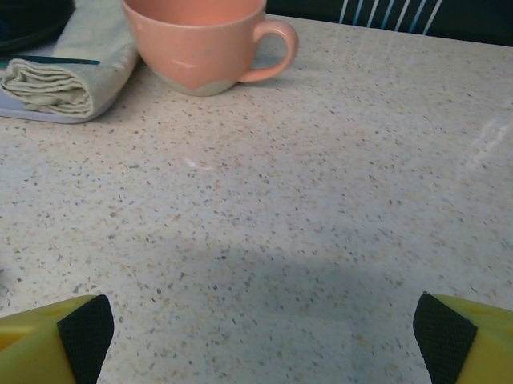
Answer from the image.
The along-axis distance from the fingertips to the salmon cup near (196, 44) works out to one hundred eighty-six millimetres.
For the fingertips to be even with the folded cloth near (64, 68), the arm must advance one hundred sixty-six millimetres.
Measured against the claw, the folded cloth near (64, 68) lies left.
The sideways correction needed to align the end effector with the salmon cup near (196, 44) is forty-seven millimetres left.
